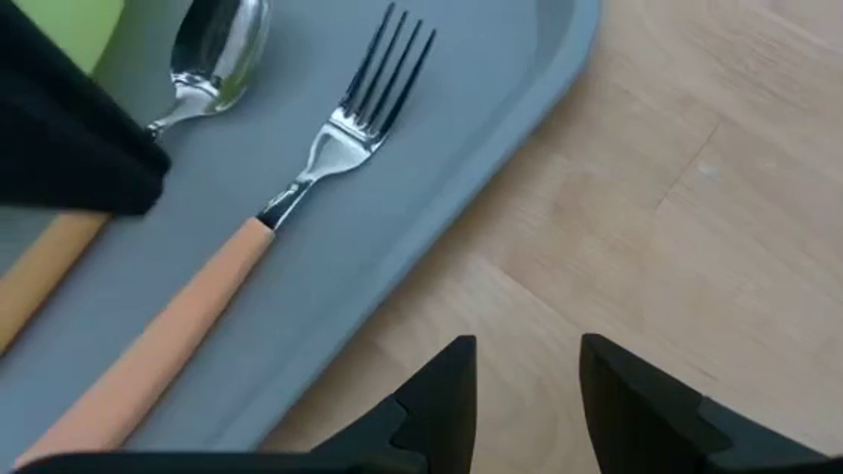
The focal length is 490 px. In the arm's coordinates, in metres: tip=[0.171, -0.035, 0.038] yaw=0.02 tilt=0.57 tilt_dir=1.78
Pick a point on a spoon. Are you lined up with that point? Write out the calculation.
Spoon: at (220, 38)
Where the gripper would land: (529, 357)
Offset right in the picture: about -0.115 m
Offset up in the picture: about 0.117 m
Picture right, in the arm's axes = (cos(yaw), sin(yaw)) = (cos(0.02), sin(0.02)) = (1.000, 0.020)
Picture up, in the arm's axes = (-sin(yaw), cos(yaw)) = (-0.020, 1.000)
Move = offset right * picture right + offset up * picture up = -0.115 * (1.000, 0.020) + 0.117 * (-0.020, 1.000) = (-0.117, 0.115) m
Target = tip + move = (0.171, -0.035) + (-0.117, 0.115) = (0.054, 0.080) m
Length of the move = sqrt((-0.117)^2 + 0.115^2) = 0.164 m
Lined up (within 0.02 m)? 0.164 >= 0.02, so no
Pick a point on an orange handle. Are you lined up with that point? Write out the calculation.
Orange handle: at (111, 409)
Where the gripper would land: (529, 357)
Offset right in the picture: about -0.139 m
Offset up in the picture: about -0.018 m
Picture right, in the arm's axes = (cos(yaw), sin(yaw)) = (cos(0.02), sin(0.02)) = (1.000, 0.020)
Picture up, in the arm's axes = (-sin(yaw), cos(yaw)) = (-0.020, 1.000)
Move = offset right * picture right + offset up * picture up = -0.139 * (1.000, 0.020) + (-0.018) * (-0.020, 1.000) = (-0.139, -0.021) m
Target = tip + move = (0.171, -0.035) + (-0.139, -0.021) = (0.032, -0.056) m
Length of the move = sqrt((-0.139)^2 + (-0.021)^2) = 0.141 m
Lined up (within 0.02 m)? 0.141 >= 0.02, so no
